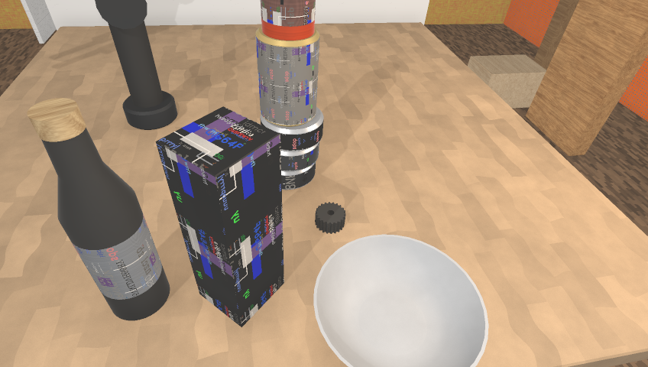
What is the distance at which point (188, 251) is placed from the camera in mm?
368

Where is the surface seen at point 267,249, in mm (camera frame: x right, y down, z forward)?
(-54, 63, 366)

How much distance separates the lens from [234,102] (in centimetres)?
72.8

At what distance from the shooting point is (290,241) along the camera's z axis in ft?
1.583

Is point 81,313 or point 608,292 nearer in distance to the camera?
point 81,313

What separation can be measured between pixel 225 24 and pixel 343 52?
343 mm

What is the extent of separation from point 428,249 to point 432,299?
0.177 ft

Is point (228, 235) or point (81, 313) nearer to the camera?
point (228, 235)

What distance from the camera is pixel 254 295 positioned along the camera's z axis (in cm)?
38.6

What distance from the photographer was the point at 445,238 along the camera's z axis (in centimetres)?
50.1

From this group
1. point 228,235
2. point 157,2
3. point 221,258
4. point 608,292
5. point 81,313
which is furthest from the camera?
point 157,2

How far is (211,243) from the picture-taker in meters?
0.324

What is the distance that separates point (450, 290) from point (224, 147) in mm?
286

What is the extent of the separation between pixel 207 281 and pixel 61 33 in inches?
34.79

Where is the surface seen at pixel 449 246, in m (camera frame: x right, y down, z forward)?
(0.161, 0.081, 0.491)

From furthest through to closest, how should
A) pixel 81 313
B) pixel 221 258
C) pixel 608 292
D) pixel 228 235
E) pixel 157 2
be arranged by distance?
pixel 157 2 → pixel 608 292 → pixel 81 313 → pixel 221 258 → pixel 228 235

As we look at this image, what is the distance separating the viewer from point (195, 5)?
984mm

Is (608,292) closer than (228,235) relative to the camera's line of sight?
No

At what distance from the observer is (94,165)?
290 millimetres

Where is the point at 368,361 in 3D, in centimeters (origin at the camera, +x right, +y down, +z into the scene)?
(4.3, 17.0, 36.6)

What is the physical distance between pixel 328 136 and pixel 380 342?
1.211 ft

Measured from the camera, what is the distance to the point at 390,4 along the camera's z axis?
42.39 inches

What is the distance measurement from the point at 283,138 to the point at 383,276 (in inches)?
8.29
